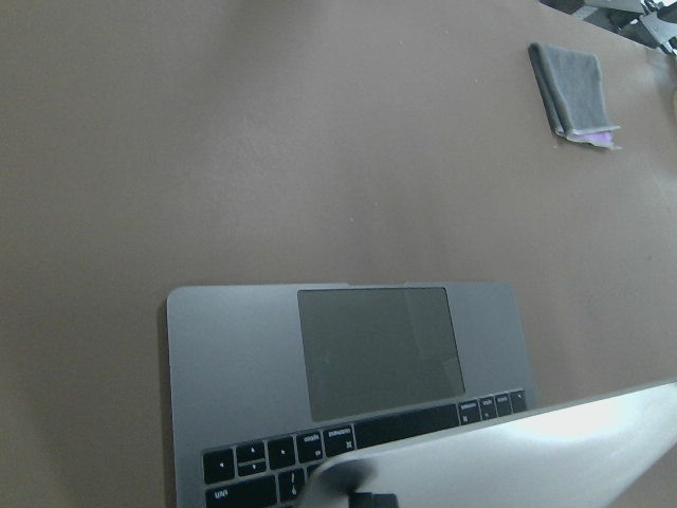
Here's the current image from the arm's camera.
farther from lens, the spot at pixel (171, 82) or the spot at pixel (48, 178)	spot at pixel (171, 82)
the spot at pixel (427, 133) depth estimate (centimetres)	45.5
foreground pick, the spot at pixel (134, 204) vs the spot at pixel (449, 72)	spot at pixel (134, 204)
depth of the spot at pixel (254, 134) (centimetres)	35.6
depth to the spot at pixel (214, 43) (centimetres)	35.8
